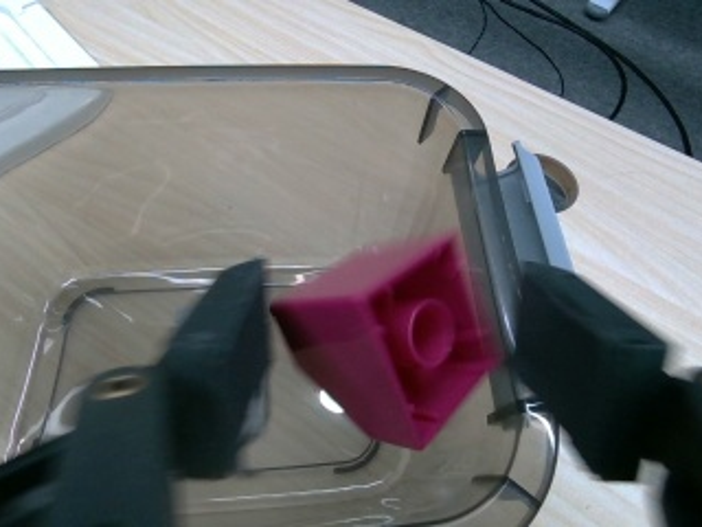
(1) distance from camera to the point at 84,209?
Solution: approx. 23.7 centimeters
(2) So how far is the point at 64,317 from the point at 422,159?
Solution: approx. 21.6 centimeters
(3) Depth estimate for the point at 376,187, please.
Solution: approx. 22.8 centimeters
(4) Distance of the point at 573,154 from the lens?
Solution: approx. 33.8 centimeters
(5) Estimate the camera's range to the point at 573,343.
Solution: approx. 7.3 centimeters
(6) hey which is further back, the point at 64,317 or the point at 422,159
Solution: the point at 64,317
